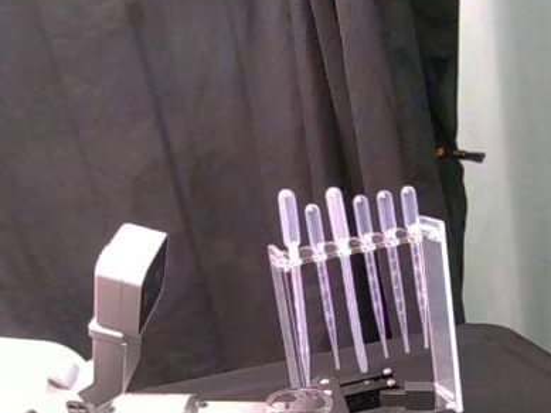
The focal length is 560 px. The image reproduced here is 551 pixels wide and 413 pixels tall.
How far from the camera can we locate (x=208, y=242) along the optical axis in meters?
1.21

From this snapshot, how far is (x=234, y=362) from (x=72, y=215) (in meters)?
0.49

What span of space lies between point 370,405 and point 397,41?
2.122 ft

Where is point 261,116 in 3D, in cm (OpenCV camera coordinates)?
(-2.9, -18.1, 114.3)

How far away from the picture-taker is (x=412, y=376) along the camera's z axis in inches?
24.94

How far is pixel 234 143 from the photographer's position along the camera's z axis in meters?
1.17

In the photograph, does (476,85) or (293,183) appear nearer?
(293,183)

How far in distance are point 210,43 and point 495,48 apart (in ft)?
1.91

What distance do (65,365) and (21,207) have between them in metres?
0.94

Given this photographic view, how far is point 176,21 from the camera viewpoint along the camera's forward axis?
3.738ft

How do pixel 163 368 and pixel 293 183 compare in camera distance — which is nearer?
pixel 293 183

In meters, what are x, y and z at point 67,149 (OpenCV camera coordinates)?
(-0.445, -0.122, 1.190)

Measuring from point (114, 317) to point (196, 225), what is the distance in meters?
0.94

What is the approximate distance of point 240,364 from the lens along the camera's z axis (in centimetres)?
124.6

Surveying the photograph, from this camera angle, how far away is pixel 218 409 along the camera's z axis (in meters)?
0.34

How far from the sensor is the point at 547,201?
106.6cm

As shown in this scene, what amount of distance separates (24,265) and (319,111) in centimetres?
74.5

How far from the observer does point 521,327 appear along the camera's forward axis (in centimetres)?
124.5

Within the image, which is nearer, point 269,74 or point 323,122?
point 323,122

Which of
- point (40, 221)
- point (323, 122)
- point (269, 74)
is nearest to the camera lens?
point (323, 122)

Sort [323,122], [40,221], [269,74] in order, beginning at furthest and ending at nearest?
[40,221] → [269,74] → [323,122]

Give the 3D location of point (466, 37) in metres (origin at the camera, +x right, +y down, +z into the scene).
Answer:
(0.426, -0.377, 1.273)

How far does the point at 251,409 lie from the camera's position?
0.34m
